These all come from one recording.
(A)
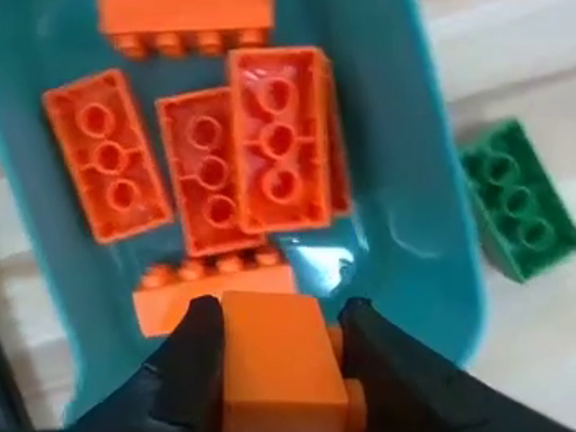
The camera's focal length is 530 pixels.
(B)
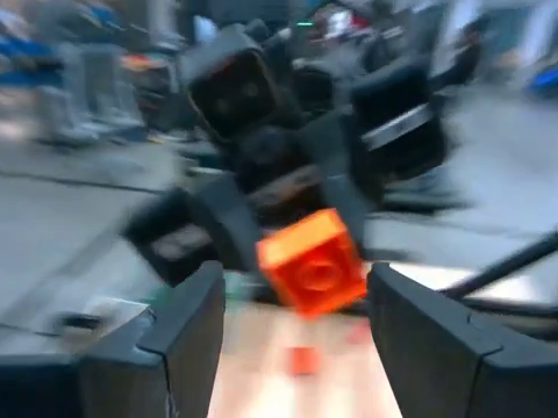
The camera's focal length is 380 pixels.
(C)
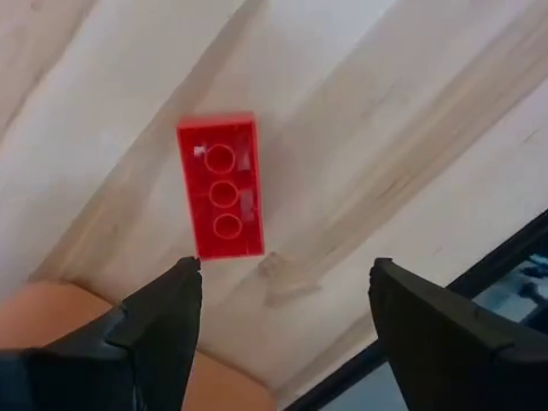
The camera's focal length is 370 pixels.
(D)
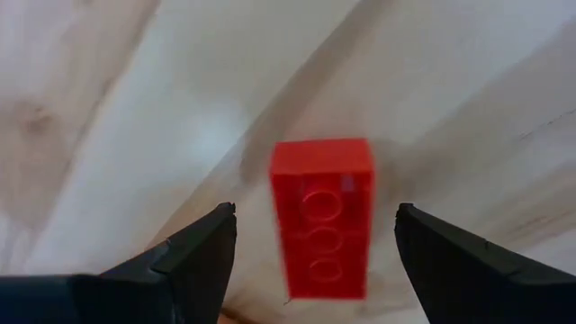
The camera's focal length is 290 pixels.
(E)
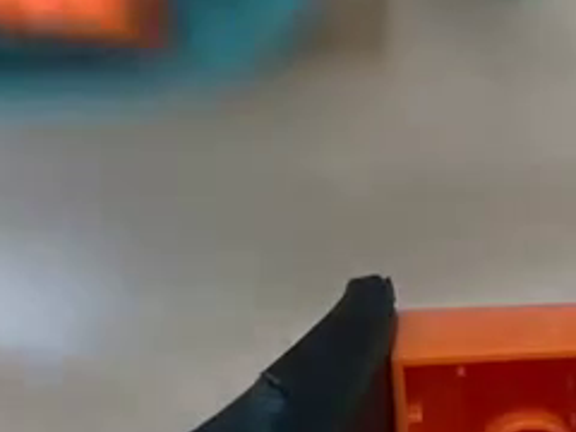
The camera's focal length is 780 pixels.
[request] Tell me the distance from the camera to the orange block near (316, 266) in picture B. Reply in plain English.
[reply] The camera is 0.136 metres from the orange block near (316, 266) in picture B.
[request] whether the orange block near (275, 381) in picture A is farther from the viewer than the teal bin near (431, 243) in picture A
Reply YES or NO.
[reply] NO
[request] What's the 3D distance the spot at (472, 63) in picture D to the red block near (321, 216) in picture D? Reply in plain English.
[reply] Just about 0.066 metres.
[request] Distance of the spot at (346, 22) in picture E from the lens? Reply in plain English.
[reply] Its depth is about 0.222 metres.
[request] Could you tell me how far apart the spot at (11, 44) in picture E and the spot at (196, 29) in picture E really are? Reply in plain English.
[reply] 0.048 metres
